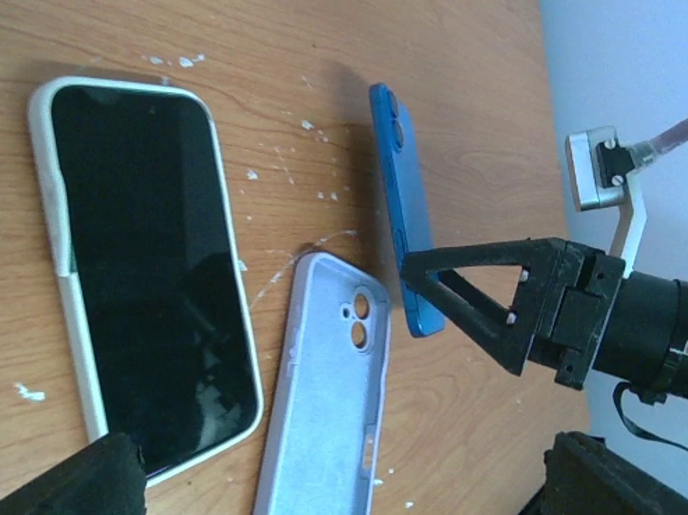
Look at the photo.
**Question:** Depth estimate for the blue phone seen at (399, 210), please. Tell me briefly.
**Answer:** Close to 12.0 inches.

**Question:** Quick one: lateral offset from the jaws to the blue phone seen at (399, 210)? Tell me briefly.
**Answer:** Just about 1.2 inches to the right.

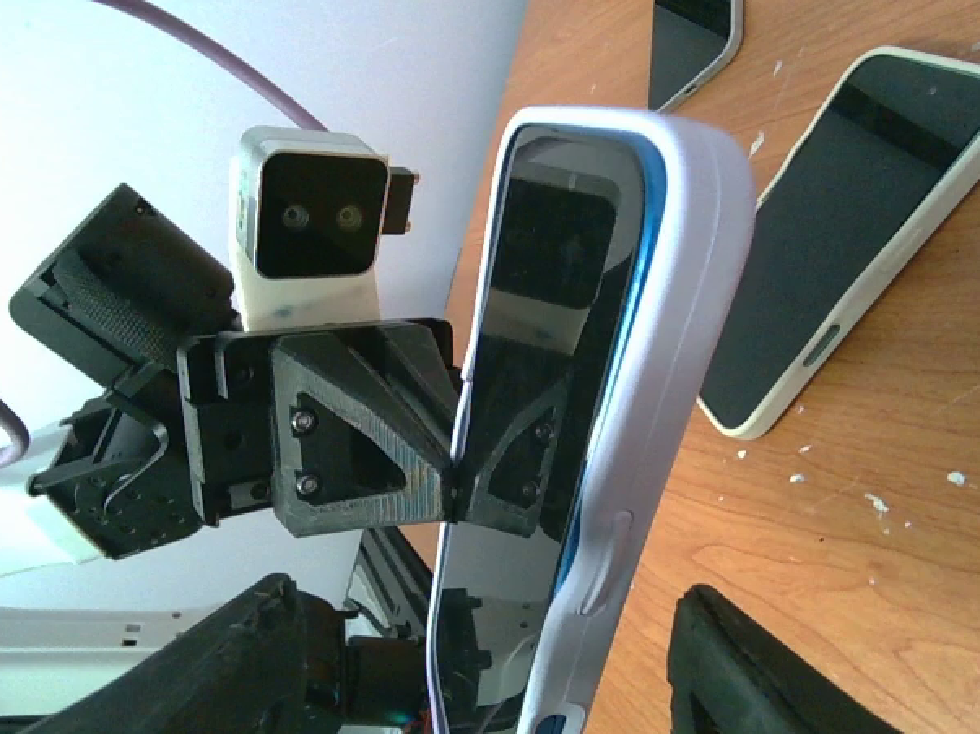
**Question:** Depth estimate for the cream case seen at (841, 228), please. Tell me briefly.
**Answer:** Close to 9.3 inches.

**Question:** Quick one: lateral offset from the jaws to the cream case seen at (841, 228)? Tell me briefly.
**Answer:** Just about 5.1 inches to the right.

